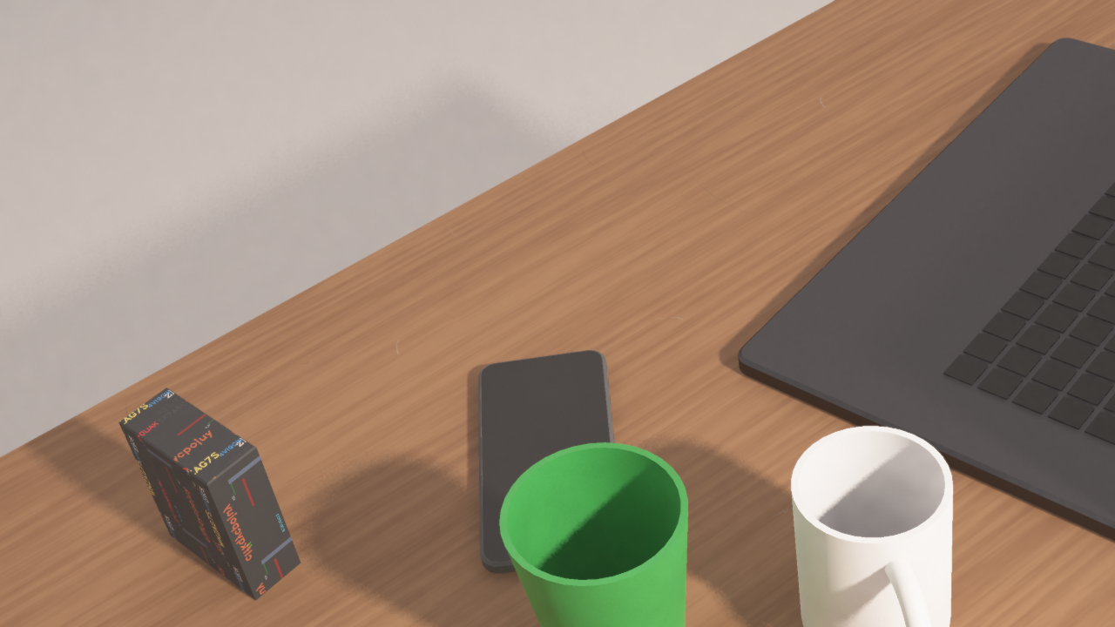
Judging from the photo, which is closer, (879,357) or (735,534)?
(735,534)

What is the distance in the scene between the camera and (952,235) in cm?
89.2

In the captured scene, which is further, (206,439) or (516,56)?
(516,56)

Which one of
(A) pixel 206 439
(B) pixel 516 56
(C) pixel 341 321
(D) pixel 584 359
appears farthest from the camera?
(B) pixel 516 56

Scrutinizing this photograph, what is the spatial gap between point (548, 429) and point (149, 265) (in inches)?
53.76

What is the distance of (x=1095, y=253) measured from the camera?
862mm

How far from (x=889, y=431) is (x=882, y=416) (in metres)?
0.109

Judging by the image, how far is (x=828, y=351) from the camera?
837 millimetres

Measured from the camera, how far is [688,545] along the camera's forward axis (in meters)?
0.768

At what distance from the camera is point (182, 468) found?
0.739 meters

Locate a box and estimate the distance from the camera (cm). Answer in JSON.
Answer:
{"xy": [212, 492], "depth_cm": 73.2}

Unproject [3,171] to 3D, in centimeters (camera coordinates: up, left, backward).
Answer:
(20.4, 79.3, -230.9)

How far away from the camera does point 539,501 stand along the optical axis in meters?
0.685

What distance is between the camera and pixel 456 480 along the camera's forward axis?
0.823 metres

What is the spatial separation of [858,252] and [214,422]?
364 millimetres

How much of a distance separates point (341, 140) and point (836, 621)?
1.651 m

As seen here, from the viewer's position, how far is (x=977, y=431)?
779 mm

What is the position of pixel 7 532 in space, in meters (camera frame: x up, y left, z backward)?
(-0.114, 0.287, -0.843)
